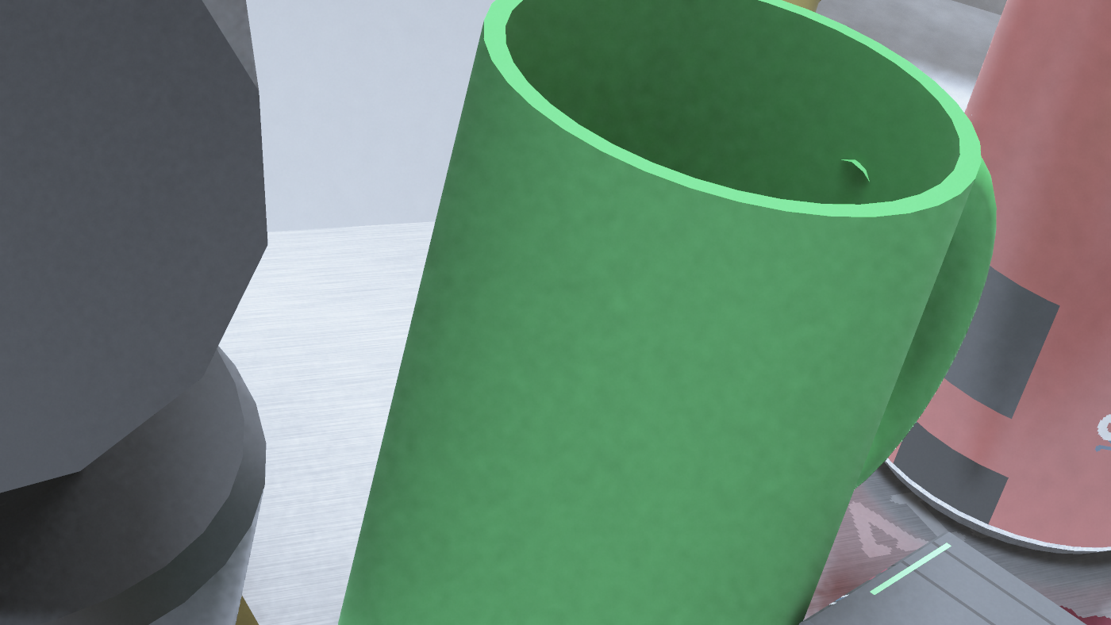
**which is deeper the spot at [916, 551] or the mug at pixel [667, 316]
Answer in a sentence.**
It's the spot at [916, 551].

**what depth is the spot at [980, 304] at
In millimeters, please. Answer in a sentence.**
The depth is 389mm.

**How far is the mug at pixel [667, 316] away from the spot at [980, 304]? In millimeters, please. Tell me briefly.**
Straight line: 135mm.

**Find out if the spot at [678, 373] is farther than 100mm from the camera**
Yes

**What distance separates the spot at [1091, 216] from the camera? In millimeters, please. Tell me briefly.**
About 370mm.

**Checking: how far is the spot at [913, 360] from my camera right now? In millimeters, please. Answer in a sentence.**
The camera is 356mm from the spot at [913, 360].

**Find which of the spot at [443, 90] and the spot at [43, 132] lies farther from the camera. Answer in a sentence.**
The spot at [443, 90] lies farther out.

